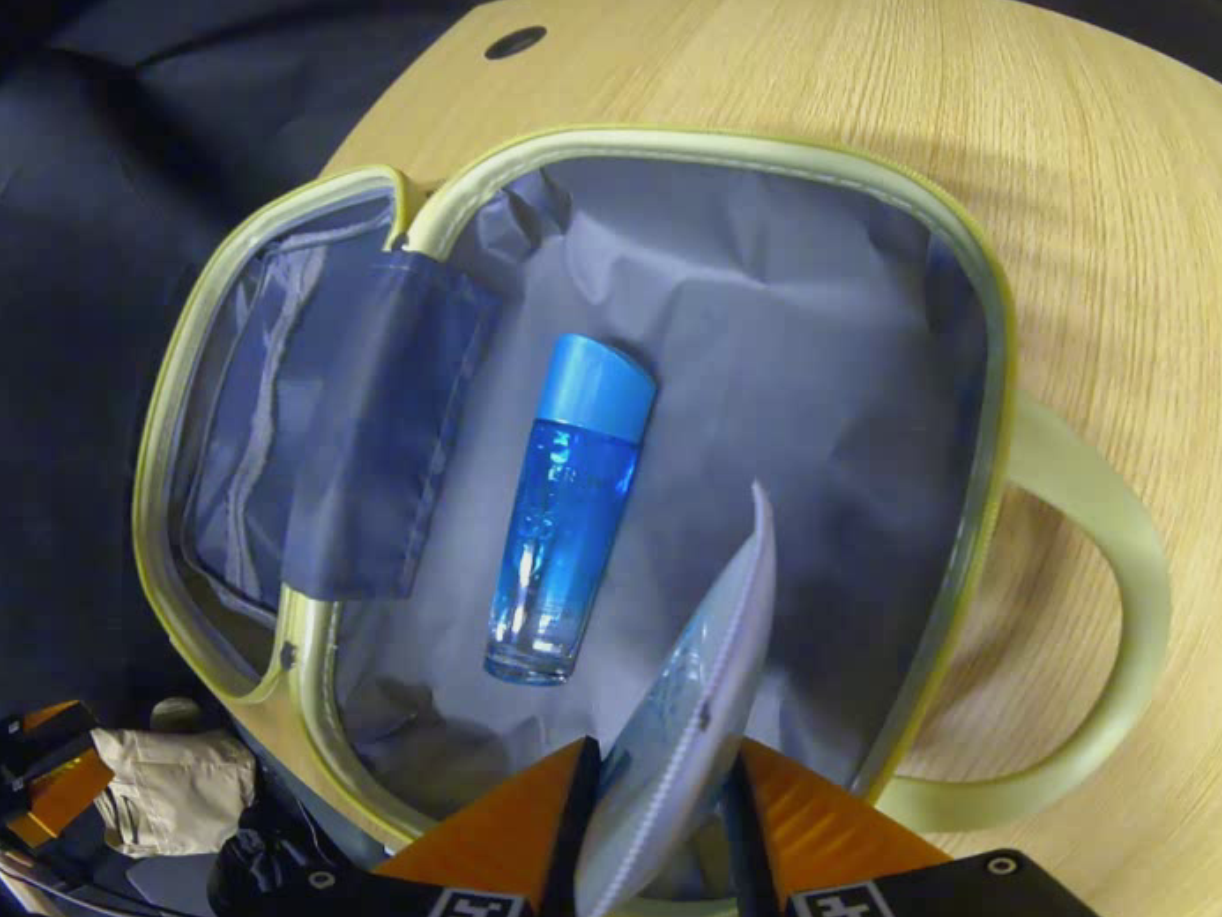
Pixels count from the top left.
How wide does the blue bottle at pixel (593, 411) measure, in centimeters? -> ~4.0cm
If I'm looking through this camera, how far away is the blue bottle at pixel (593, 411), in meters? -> ~0.207m
